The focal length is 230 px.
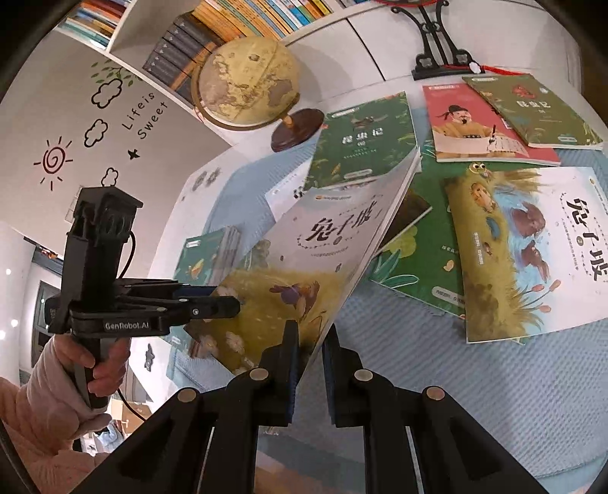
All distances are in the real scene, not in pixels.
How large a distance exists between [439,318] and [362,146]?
0.25 metres

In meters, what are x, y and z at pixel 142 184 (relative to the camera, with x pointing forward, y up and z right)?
(1.304, 0.600, -1.180)

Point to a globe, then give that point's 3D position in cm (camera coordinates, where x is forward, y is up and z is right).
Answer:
(247, 79), at (27.1, 29.6, -9.3)

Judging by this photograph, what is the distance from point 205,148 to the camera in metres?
1.71

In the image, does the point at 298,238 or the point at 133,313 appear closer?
the point at 133,313

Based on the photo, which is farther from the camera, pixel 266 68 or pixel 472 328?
pixel 266 68

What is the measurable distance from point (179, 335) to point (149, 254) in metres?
1.39

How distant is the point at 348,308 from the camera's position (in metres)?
0.23

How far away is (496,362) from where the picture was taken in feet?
0.43

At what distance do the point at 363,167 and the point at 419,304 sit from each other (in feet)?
0.62

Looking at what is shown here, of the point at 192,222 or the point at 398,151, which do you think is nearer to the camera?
the point at 398,151

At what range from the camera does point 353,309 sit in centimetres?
22.7

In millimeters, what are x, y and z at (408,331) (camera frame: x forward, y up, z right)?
(188, -56, 90)

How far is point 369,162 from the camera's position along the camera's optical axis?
0.28 metres

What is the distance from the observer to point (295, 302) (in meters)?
0.17

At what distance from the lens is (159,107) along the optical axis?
129.2 cm

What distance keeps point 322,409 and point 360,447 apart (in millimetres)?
55

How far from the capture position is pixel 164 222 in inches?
58.12

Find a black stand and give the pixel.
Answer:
(437, 41)
